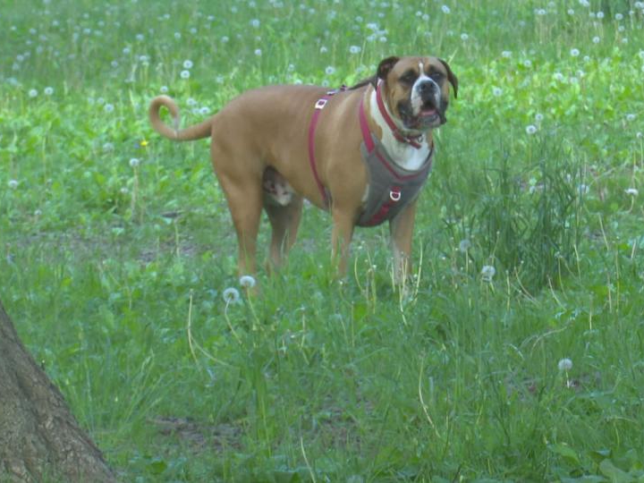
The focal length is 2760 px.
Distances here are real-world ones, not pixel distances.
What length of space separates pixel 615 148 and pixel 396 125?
5.24m

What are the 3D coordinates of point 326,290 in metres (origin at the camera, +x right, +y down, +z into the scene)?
(0.02, 0.20, 11.52)

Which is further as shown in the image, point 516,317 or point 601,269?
point 601,269

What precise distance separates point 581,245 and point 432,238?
3.21 ft

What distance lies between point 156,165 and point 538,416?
34.9ft

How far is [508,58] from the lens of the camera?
22065 mm

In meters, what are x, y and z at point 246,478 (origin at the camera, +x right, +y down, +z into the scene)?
(-0.21, 0.64, 7.50)

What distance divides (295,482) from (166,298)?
17.4ft

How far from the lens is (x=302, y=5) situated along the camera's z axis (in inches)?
1096

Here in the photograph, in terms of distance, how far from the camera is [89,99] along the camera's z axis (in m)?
22.0

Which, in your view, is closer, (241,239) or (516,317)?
(516,317)

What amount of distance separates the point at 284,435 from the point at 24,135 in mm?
12368

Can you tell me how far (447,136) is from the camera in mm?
17626

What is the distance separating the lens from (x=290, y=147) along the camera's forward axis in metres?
13.0

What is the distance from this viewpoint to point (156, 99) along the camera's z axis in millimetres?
14225

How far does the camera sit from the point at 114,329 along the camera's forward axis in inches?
436

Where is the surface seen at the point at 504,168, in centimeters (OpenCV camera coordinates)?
(74, -29, 1114)

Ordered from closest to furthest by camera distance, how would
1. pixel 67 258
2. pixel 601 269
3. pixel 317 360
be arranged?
pixel 317 360 < pixel 601 269 < pixel 67 258

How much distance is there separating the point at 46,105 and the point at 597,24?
4.69 m

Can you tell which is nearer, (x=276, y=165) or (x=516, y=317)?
(x=516, y=317)

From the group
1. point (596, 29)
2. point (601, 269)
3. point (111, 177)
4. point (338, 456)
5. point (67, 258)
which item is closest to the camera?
point (338, 456)

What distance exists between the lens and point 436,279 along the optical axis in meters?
11.0

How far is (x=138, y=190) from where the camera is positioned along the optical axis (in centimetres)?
1715
